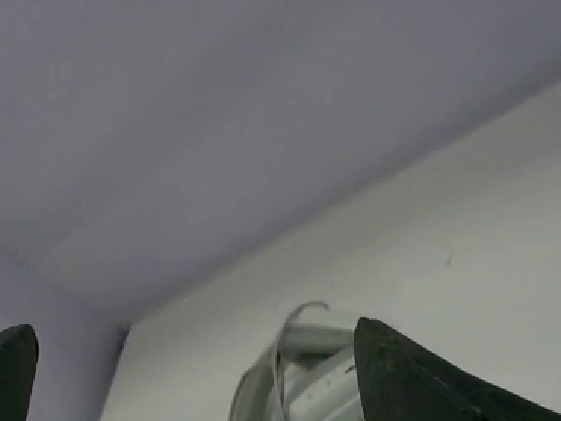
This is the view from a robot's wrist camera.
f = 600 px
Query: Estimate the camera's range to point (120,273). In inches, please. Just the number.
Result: 41.9
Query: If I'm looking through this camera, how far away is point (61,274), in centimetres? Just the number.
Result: 108.1
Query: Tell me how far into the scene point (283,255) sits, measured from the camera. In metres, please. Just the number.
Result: 0.892
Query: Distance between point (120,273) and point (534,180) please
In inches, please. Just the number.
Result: 27.8
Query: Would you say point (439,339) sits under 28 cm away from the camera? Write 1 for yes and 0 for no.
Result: 0
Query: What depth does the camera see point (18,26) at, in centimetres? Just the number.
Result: 75.5
